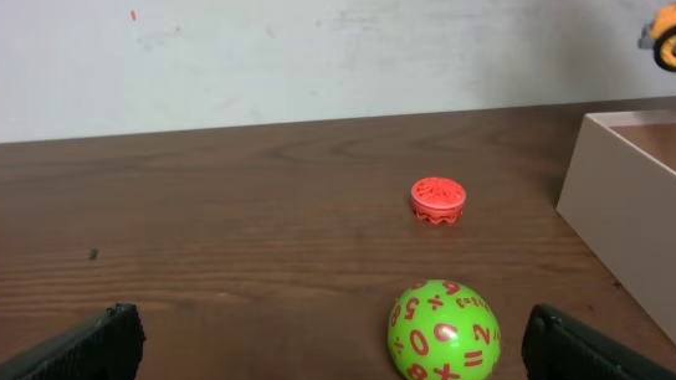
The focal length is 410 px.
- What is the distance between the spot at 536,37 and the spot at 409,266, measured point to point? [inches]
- About 16.5 in.
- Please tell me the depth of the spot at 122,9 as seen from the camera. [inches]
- About 19.7 in.
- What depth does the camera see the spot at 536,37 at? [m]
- About 0.568 m.
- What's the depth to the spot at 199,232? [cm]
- About 39.1 cm.
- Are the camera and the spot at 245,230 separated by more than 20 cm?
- Yes.
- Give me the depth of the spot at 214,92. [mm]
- About 568 mm.
